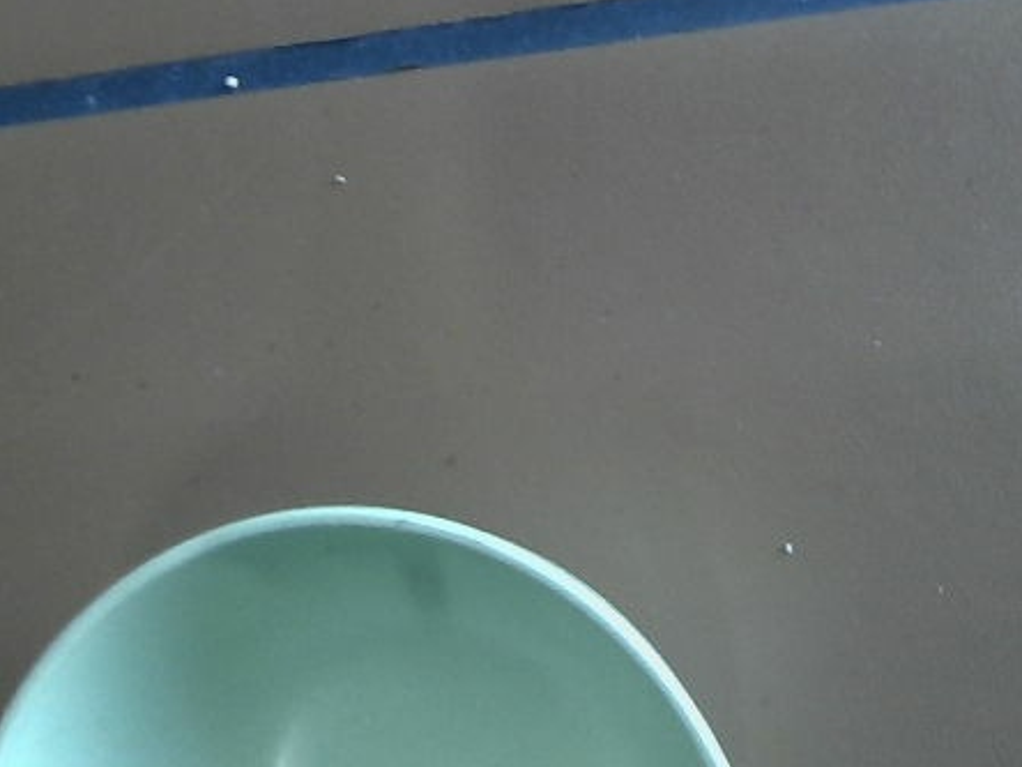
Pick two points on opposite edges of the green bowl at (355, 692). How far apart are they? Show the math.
True span ≈ 10.9 cm
Edges: (28, 673), (673, 673)
Span in pixels = 673 - 28 = 645 px
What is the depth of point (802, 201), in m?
0.22
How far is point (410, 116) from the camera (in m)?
0.24
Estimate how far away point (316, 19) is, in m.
0.24
